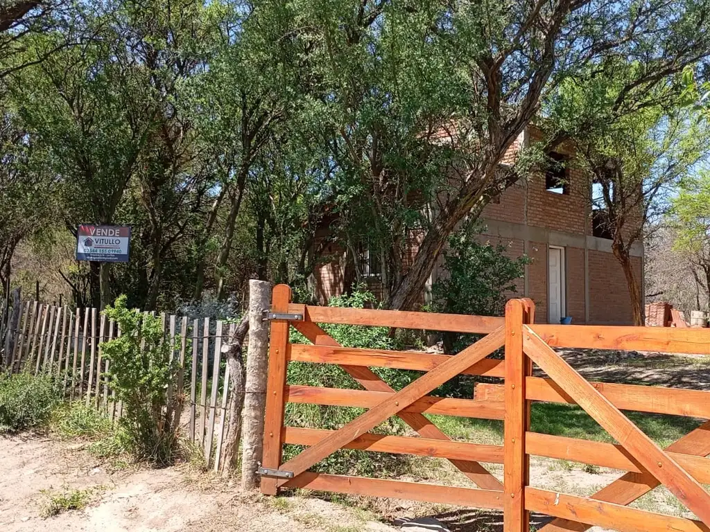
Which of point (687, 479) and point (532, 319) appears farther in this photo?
point (532, 319)

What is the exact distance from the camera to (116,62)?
14.1 meters

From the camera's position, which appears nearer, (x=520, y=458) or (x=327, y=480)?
(x=520, y=458)

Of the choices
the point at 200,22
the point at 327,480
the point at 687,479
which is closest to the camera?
the point at 687,479

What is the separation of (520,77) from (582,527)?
29.9ft

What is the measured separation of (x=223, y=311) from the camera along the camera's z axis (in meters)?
13.6

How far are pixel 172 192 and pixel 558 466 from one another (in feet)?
43.6

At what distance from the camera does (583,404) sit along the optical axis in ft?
10.9

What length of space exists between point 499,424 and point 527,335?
513cm

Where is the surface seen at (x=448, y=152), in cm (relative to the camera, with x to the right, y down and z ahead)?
(175, -211, 1062)

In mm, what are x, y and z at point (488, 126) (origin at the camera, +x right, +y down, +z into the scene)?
(2418, -2531, 10344)

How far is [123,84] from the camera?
13.9 meters

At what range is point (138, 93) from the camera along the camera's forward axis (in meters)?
14.2

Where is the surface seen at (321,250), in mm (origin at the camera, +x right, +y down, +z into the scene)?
(-1013, -470, 17203)

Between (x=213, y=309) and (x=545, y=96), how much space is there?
345 inches

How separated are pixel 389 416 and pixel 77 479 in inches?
121

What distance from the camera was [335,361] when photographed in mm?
4305

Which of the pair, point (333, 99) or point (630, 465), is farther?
point (333, 99)

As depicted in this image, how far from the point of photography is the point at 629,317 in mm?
21812

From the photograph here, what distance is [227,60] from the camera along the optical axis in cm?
1212

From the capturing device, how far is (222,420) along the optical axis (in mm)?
5043

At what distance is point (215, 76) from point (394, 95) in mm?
4959

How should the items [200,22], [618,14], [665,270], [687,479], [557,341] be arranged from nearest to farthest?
[687,479]
[557,341]
[618,14]
[200,22]
[665,270]
